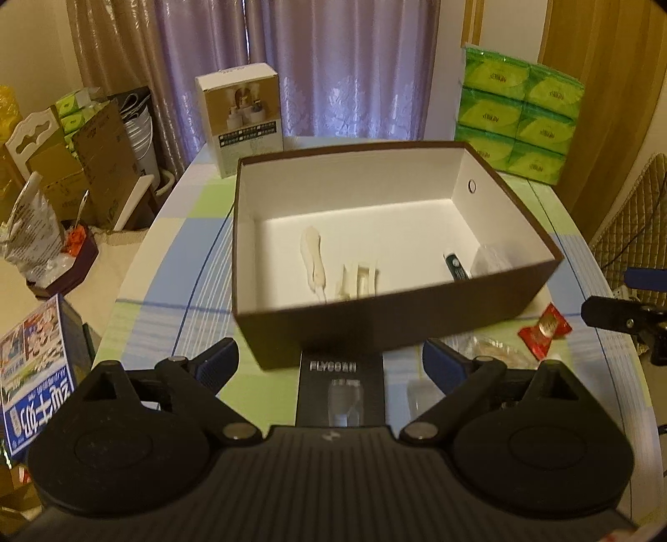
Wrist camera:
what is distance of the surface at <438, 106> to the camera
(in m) Estimated at 1.189 m.
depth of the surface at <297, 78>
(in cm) It's 126.5 cm away.
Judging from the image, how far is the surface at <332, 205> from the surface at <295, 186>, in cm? Straight line: 6.9 cm.
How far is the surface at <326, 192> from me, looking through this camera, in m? The surface at <326, 192> sits about 0.454 m away.
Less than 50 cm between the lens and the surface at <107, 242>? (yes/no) no
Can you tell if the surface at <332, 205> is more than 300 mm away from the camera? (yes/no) yes
